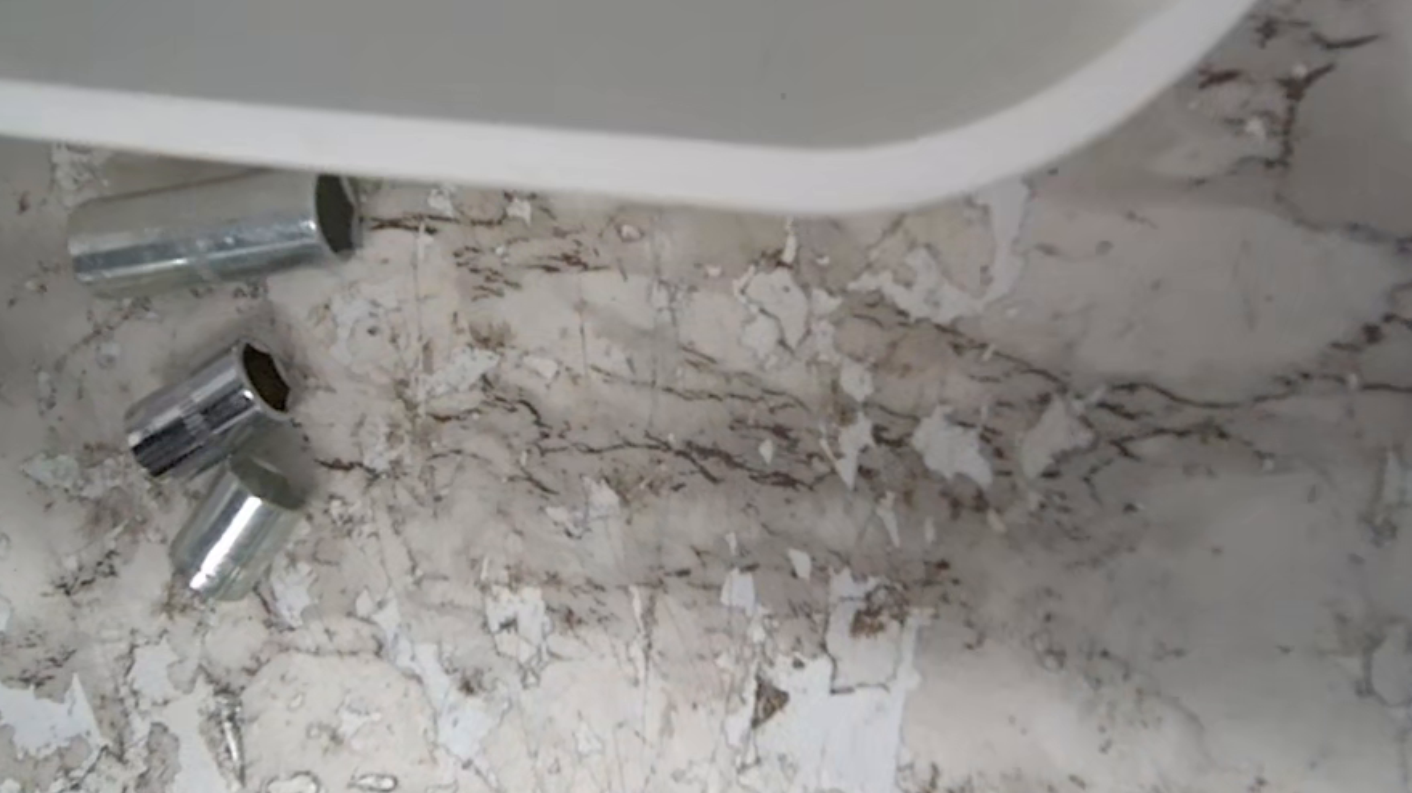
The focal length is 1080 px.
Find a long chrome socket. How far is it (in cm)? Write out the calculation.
Position in the image: (227, 228)
Edge pixels: (72, 257), (353, 206)
Span in the image = √((353 - 72)² + (257 - 206)²) = 286 px
True span ≈ 5.1 cm
Distance from the camera = focal length × true span / span in the image = 1080 × 5.1 / 286 = 19.3 cm
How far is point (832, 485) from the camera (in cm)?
17.3
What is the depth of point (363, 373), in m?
0.191
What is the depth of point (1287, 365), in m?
0.159
